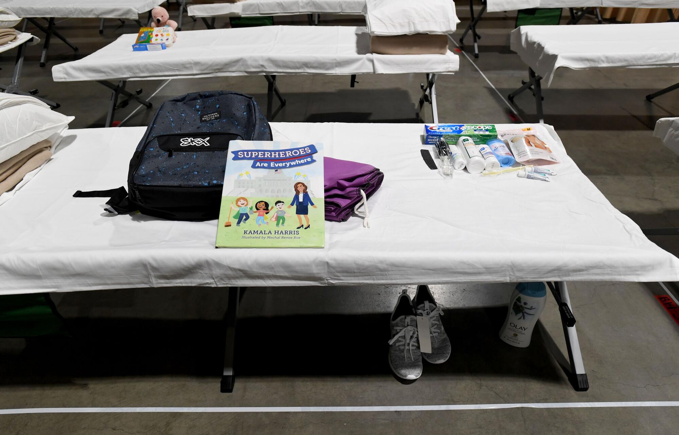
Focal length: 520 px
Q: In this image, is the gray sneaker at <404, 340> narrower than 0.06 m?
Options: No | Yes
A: No
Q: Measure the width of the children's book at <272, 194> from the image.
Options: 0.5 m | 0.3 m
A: 0.3 m
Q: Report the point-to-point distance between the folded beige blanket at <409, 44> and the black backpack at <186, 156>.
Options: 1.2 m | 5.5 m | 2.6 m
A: 1.2 m
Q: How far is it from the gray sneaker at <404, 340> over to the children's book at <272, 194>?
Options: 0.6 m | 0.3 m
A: 0.6 m
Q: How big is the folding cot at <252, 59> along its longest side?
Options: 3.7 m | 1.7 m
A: 1.7 m
